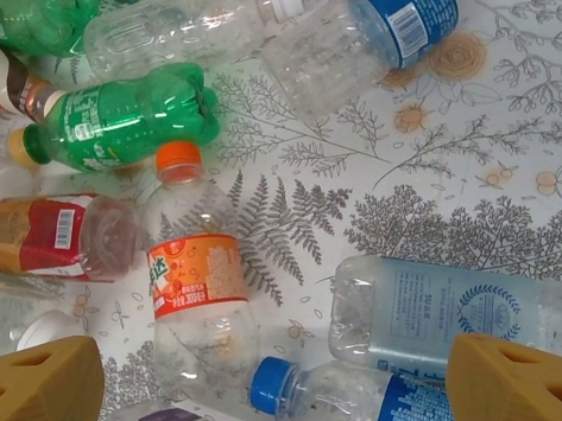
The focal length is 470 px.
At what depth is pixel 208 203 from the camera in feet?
0.980

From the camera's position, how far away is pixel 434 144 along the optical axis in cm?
31.1

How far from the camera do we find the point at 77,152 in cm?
32.0

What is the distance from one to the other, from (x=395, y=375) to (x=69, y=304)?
0.791 feet

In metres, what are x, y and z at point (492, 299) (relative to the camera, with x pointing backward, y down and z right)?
(-0.230, 0.043, 0.102)

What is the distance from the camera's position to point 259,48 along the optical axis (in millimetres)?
361

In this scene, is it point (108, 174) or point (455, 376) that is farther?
point (108, 174)

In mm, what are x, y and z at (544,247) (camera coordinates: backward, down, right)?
(-279, 22, 156)

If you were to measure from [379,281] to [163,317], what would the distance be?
12.3cm

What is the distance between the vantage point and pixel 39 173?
38.8 centimetres

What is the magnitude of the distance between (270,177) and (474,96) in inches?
5.86

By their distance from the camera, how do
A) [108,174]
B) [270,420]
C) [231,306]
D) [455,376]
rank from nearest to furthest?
[455,376] → [231,306] → [270,420] → [108,174]

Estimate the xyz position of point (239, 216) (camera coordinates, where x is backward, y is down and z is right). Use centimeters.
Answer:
(-33.3, 0.4, -3.0)

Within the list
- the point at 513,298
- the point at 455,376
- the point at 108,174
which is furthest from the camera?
the point at 108,174

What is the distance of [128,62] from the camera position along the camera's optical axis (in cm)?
33.6

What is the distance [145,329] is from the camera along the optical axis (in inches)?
12.99

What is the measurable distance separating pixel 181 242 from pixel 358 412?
132mm

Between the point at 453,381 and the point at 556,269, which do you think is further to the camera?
the point at 556,269

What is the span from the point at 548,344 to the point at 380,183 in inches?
5.34

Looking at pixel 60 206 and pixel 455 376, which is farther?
pixel 60 206

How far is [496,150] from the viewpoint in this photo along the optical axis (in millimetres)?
300

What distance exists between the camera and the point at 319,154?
0.329 meters

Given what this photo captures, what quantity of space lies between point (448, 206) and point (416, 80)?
0.094 m
